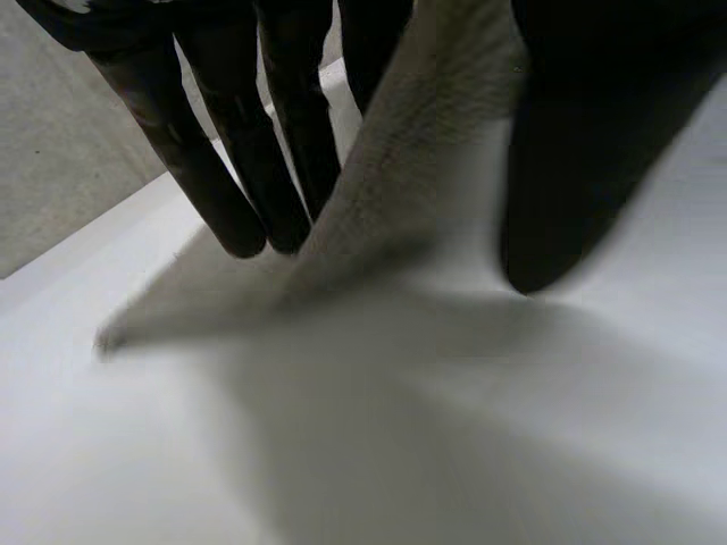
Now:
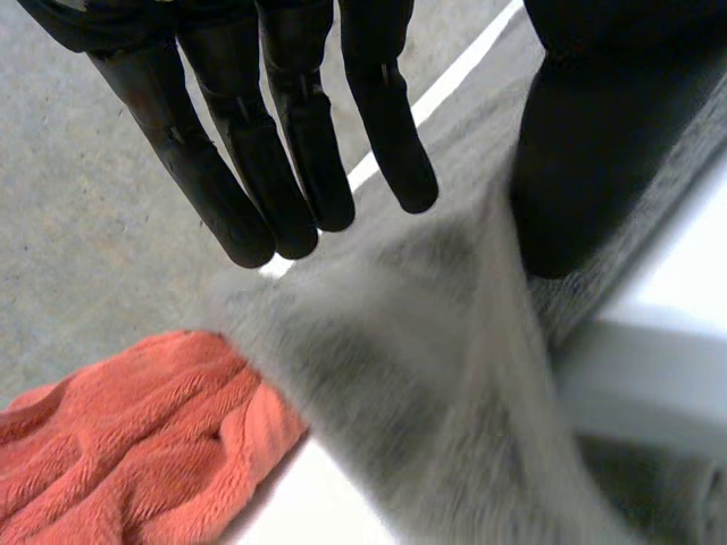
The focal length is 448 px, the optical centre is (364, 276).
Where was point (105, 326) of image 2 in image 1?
out of view
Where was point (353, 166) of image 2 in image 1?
[159, 174]
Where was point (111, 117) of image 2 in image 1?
out of view
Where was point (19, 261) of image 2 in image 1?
out of view
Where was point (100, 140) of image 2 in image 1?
out of view
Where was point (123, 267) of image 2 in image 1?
out of view
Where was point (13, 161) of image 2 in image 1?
out of view
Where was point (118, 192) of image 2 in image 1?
out of view
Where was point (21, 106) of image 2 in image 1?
out of view
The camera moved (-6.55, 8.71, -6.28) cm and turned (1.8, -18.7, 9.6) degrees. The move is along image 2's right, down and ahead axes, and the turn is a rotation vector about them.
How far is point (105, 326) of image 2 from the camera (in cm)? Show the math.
Same point in image 1: out of view, so can't triangulate
Depth ≈ 55.5 cm
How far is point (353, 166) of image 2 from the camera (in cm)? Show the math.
Same point in image 1: (159, 174)
Lens distortion: small
Corrected for the turn = (159, 174) rotated by (-1.8, 18.7, -9.6) degrees = (307, 218)
Parallax in y = 218 - 166 = 52 px
Pixels from centre = 218 - 276 = -58 px
Depth = (focal length × move down - pixels from centre × move ahead) / parallax = (448 × 8.71 - (-58) × (-6.28)) / 52 = (3902.08 - 364.24) / 52 = 3537.84 / 52 = 68.0 cm
